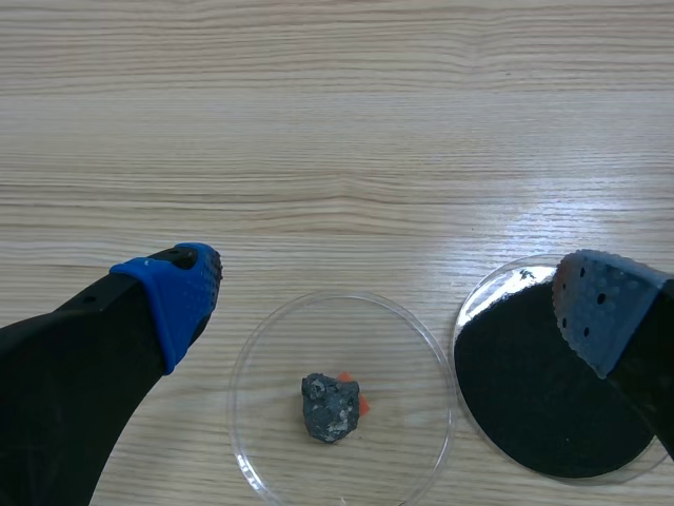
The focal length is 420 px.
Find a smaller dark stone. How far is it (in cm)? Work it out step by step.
Location: (331, 408)
Endpoints: (328, 443), (331, 377)
Size in pixels = √((331 - 328)² + (443 - 377)²) = 66 px
Actual size ≈ 2.6 cm
Distance = focal length · actual size / size in pixels = 420 · 2.6 / 66 = 16.5 cm
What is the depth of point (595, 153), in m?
0.212
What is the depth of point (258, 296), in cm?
19.8
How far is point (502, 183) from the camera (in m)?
0.210
